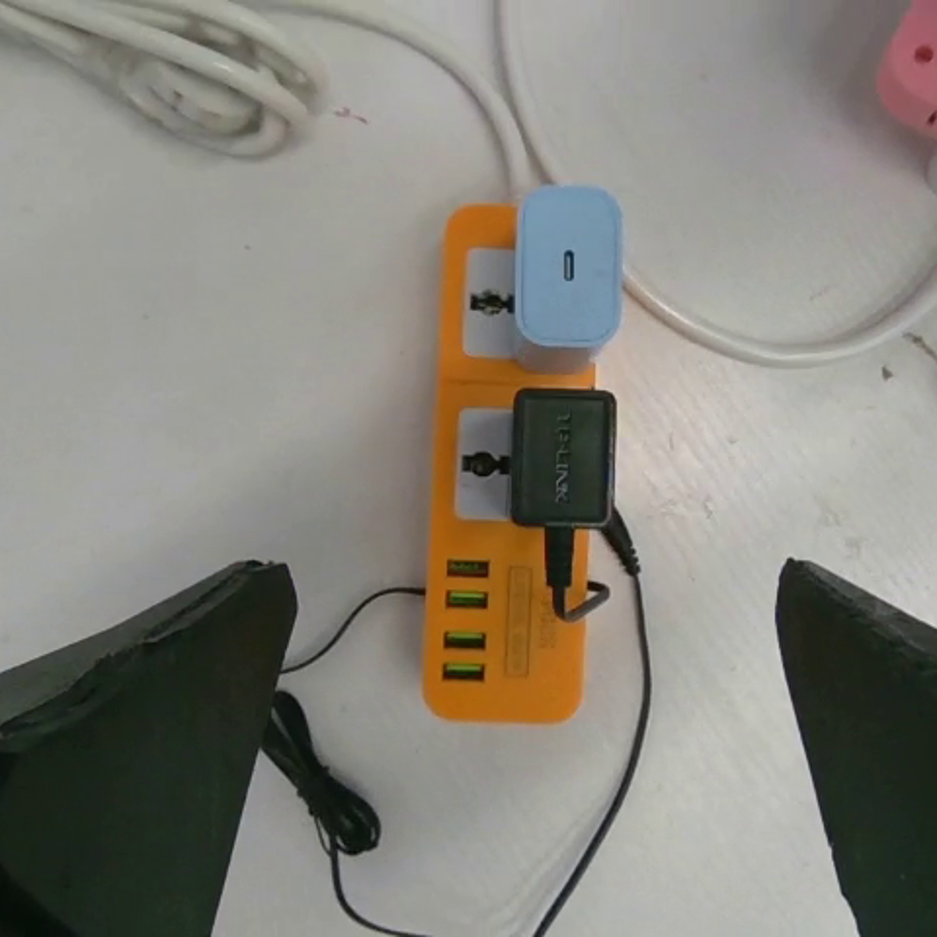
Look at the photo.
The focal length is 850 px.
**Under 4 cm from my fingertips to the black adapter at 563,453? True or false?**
False

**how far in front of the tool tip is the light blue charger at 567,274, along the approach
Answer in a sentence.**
The forward offset of the light blue charger at 567,274 from the gripper's fingertips along the tool axis is 10.1 cm.

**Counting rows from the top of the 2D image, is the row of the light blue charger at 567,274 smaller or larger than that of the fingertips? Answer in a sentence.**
The row number is smaller for the light blue charger at 567,274.

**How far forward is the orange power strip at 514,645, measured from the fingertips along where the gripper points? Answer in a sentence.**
Projected onto the approach axis, the distance from the fingertips to the orange power strip at 514,645 comes to 4.5 cm.

